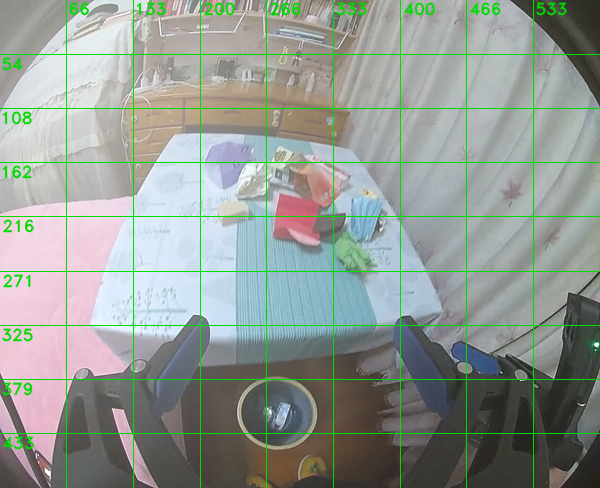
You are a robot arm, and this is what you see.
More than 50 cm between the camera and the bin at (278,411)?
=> yep
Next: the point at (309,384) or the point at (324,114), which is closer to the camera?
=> the point at (309,384)
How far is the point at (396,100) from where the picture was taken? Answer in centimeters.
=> roughly 70 cm
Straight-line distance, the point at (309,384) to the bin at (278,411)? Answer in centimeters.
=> roughly 19 cm
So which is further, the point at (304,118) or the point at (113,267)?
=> the point at (304,118)
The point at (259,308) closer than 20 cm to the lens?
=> nope
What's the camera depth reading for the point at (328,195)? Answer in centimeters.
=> roughly 55 cm
